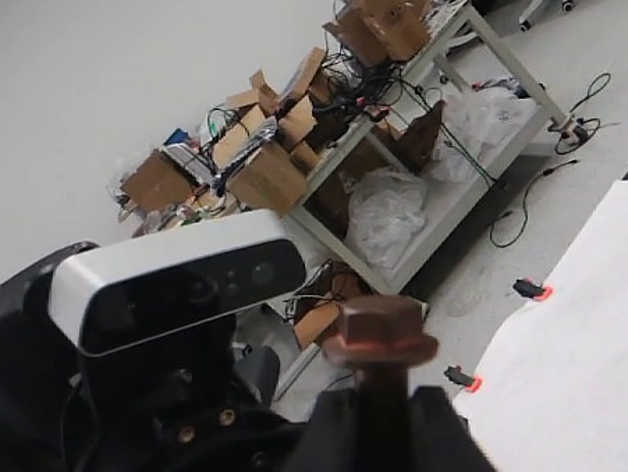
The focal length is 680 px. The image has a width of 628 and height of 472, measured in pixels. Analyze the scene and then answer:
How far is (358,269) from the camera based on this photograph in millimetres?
2470

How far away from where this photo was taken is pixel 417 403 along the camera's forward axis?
10.8 cm

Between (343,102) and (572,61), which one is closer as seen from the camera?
(343,102)

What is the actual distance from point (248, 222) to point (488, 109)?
8.287 ft

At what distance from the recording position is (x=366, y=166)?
2.941 meters

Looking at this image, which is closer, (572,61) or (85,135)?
(572,61)

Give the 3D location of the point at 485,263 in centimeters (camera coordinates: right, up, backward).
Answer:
(61.2, -10.0, -241.5)

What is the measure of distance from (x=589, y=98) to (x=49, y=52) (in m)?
2.691

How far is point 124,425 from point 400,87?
233.2cm

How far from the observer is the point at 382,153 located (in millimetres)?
2932

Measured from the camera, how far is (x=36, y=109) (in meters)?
3.697

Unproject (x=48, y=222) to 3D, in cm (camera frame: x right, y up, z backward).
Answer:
(-137.9, 7.4, -374.7)

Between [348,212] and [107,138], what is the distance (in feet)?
5.343

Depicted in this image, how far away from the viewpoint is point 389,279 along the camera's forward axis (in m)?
2.486

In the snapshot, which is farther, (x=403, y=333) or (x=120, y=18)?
(x=120, y=18)

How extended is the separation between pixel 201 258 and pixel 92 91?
150.79 inches

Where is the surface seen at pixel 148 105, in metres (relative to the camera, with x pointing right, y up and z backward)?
(-0.885, 0.705, -3.799)

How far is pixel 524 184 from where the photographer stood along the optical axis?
256.8 centimetres

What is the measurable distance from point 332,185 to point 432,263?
52.1 centimetres

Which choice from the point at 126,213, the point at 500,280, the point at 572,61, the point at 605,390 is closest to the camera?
the point at 605,390

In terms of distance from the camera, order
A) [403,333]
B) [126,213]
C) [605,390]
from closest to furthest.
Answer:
[403,333]
[605,390]
[126,213]

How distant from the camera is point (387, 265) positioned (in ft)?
8.291

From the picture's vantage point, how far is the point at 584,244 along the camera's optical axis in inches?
27.80
